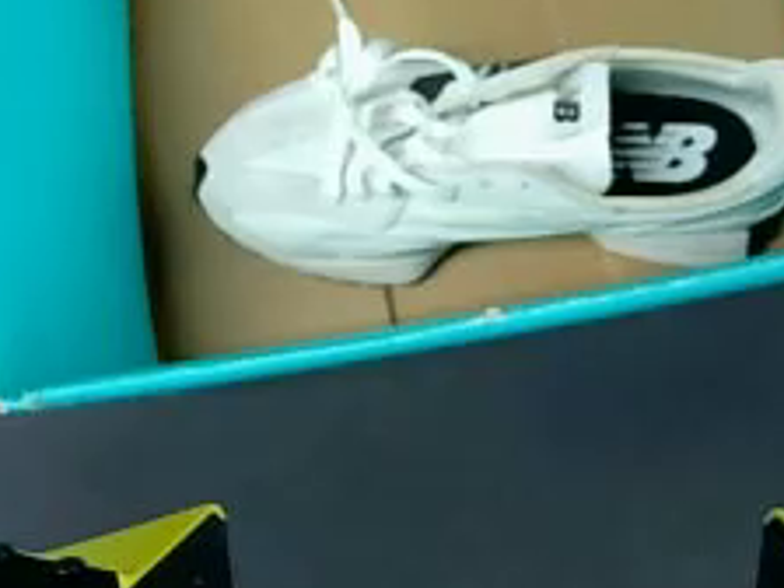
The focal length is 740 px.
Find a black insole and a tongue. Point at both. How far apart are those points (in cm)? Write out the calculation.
Black insole: at (677, 145), depth ≈ 33.9 cm
Tongue: at (551, 127), depth ≈ 28.1 cm
Gap across the image ≈ 6.4 cm
Depth gap = 33.9 − 28.1 = 5.8 cm
Total distance = √(gap across the image² + depth gap²) = √(6.4² + 5.8²) = 8.6 cm
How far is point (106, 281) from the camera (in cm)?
34.3
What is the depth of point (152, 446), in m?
0.389
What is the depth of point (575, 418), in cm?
37.6
